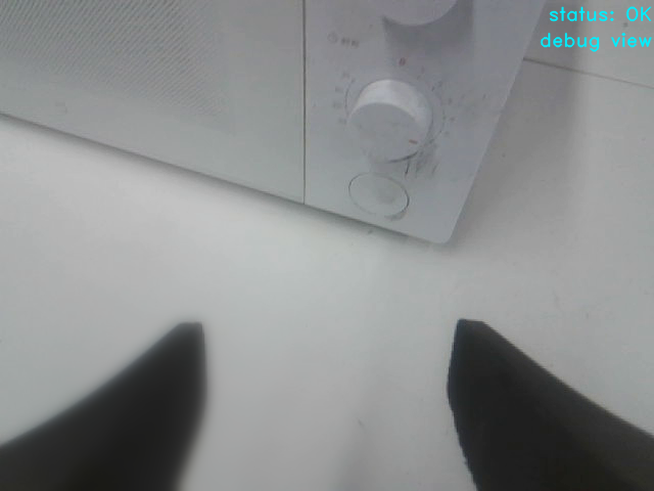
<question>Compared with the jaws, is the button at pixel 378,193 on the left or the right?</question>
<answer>right</answer>
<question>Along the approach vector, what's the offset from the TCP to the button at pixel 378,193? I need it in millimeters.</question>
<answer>181</answer>
